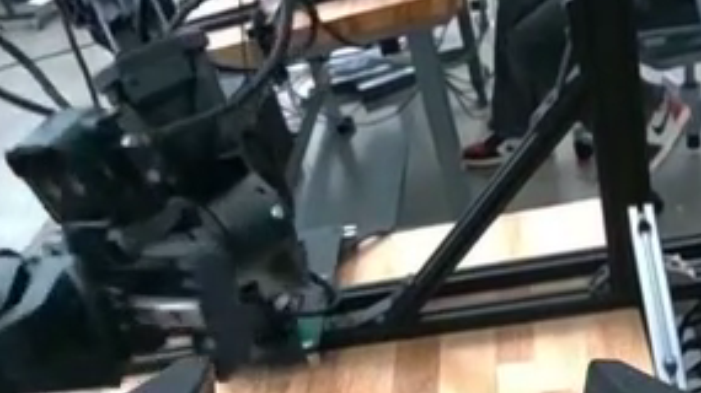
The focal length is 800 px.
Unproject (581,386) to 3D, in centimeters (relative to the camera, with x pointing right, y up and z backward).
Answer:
(19.6, -16.2, -66.7)

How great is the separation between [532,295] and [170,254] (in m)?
0.505

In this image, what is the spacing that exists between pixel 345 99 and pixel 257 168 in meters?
2.564

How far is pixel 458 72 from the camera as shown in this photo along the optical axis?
9.785ft

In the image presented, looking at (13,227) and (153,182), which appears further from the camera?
(13,227)

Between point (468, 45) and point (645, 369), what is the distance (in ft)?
7.308

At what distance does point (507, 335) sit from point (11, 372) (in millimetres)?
534

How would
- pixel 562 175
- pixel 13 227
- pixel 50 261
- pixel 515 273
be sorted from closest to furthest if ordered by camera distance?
pixel 50 261, pixel 515 273, pixel 562 175, pixel 13 227

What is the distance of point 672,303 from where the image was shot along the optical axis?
2.340 feet

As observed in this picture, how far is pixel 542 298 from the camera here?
753mm

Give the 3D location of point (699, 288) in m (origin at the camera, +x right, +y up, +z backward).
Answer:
(0.312, -0.083, -0.709)

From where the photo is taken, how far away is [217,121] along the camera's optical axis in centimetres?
34.5

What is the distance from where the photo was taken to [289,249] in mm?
366

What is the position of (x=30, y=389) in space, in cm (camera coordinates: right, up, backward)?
(-12.3, -7.5, -30.0)

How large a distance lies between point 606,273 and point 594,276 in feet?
0.064

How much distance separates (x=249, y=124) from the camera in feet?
1.175

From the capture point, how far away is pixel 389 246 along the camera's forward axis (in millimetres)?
913

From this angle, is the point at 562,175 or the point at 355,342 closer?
the point at 355,342

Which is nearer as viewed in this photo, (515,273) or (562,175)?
(515,273)

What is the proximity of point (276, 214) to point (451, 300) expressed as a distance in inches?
18.07

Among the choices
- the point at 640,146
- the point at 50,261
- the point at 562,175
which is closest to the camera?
the point at 50,261

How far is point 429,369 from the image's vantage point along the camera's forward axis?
29.02 inches

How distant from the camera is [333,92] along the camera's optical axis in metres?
2.921
